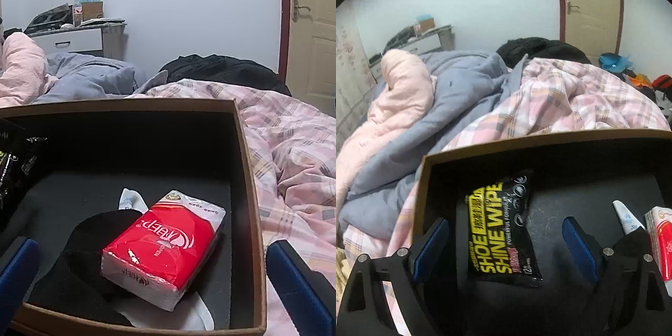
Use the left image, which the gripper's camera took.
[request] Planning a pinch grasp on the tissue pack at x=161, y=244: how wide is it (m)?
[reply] ~0.055 metres.
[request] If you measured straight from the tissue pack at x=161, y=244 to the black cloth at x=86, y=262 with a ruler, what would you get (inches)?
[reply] ~2.2 inches.
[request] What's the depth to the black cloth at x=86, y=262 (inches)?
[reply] ~7.1 inches.
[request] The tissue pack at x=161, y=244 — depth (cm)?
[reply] ~17.1 centimetres.
